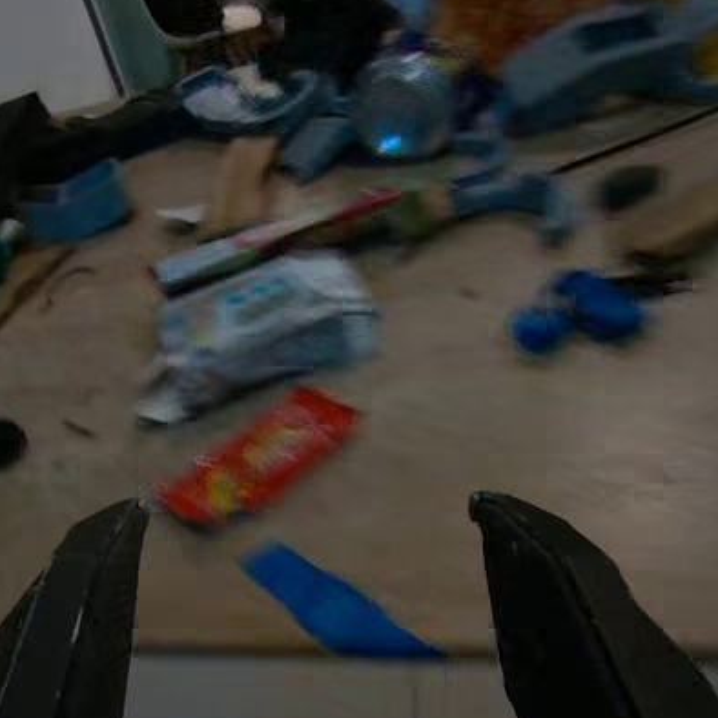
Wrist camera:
Compared to 3 centimetres, is the blue strip at (350, 624) wider? Return JSON.
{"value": false}
How far away from the viewer does the blue strip at (350, 624) sit? I need it in centimetres. Return JSON.
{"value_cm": 19.6}
